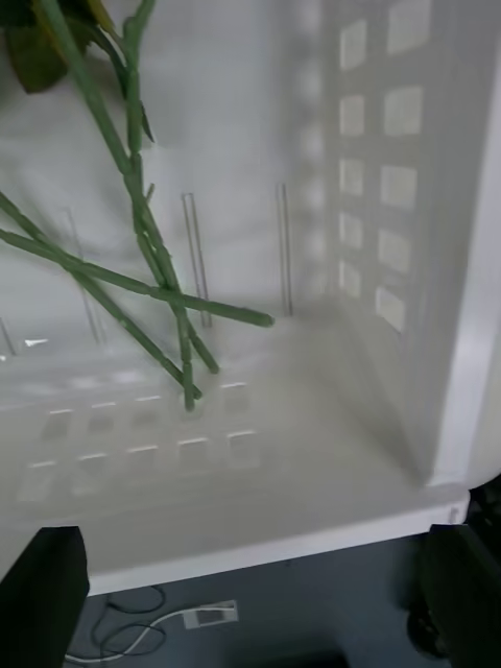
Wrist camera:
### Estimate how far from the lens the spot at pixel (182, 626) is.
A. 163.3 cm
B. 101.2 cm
A.

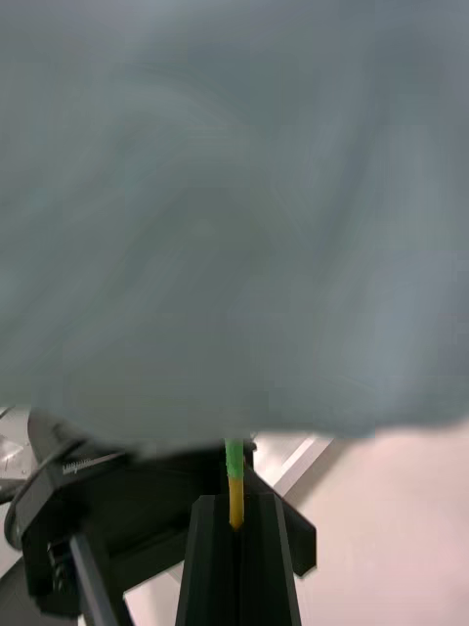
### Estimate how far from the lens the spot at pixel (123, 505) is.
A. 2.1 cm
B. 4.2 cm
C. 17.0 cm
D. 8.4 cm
C.

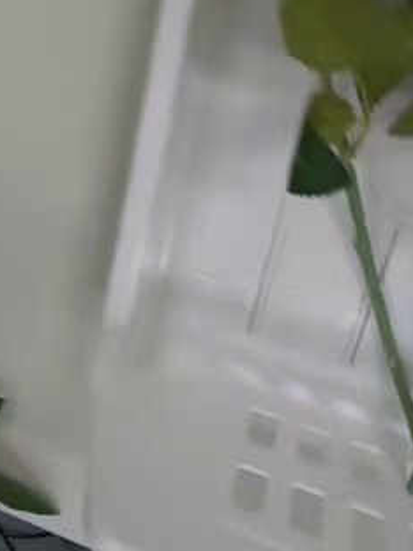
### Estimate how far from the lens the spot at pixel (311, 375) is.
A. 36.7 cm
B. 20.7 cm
A.

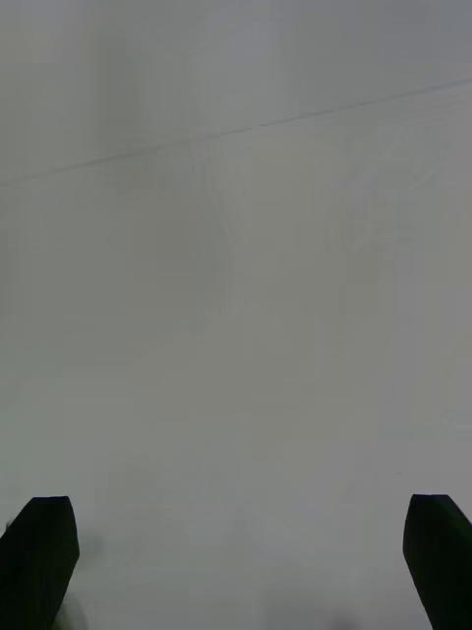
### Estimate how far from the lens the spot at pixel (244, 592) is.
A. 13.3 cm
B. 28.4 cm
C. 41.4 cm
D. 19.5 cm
B.

